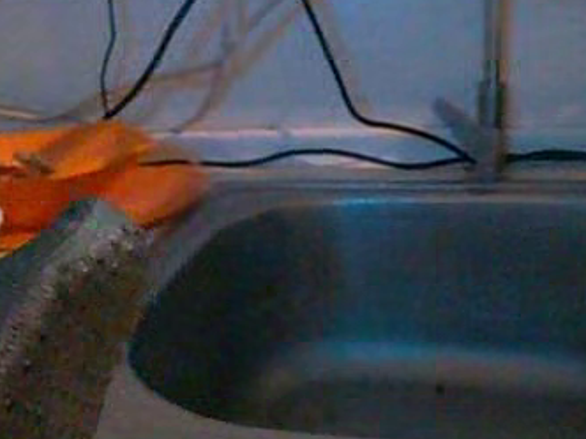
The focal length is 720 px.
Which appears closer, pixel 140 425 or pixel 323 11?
pixel 140 425

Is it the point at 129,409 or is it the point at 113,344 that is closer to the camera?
the point at 113,344

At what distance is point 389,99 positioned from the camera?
66.1cm

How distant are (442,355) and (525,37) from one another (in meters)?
0.294

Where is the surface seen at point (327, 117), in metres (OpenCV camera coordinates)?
(0.033, -0.100, 0.689)

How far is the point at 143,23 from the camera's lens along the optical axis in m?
0.676

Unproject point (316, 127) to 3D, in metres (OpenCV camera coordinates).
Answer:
(0.023, -0.091, 0.696)

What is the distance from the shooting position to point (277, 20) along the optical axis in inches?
25.62

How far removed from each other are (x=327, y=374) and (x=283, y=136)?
0.765 ft

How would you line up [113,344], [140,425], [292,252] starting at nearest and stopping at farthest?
1. [113,344]
2. [140,425]
3. [292,252]

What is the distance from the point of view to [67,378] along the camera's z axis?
0.254ft

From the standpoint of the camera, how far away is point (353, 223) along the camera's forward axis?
0.616m

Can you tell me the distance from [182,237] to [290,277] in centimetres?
11.0

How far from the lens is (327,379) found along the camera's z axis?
2.063 ft

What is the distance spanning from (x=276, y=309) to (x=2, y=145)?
0.282 metres

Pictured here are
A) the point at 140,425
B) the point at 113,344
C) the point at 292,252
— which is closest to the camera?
the point at 113,344

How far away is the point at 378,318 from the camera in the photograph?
63.6 centimetres

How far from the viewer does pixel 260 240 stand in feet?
1.957

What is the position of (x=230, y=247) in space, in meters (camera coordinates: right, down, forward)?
(-0.050, 0.022, 0.572)

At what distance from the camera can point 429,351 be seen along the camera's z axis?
2.084 ft

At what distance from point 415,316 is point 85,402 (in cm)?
56.8

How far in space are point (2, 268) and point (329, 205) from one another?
1.760 feet

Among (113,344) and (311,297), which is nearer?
(113,344)
